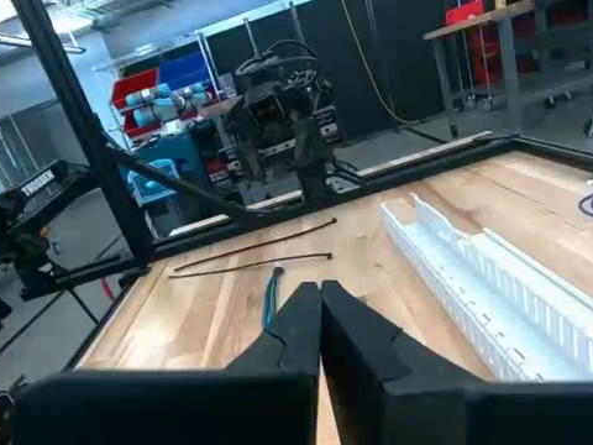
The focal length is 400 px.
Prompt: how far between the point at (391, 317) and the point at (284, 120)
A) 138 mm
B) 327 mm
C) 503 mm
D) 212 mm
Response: B)

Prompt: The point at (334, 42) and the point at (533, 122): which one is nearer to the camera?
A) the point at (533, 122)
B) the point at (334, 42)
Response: A)

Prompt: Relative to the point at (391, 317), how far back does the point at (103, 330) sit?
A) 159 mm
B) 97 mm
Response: A)

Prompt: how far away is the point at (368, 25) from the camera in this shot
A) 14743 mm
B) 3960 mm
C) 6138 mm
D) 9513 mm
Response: B)

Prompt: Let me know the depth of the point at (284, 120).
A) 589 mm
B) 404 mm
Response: A)

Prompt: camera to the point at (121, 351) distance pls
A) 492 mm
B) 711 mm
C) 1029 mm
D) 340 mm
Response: A)

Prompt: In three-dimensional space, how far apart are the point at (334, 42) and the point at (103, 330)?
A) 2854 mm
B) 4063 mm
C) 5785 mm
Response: B)

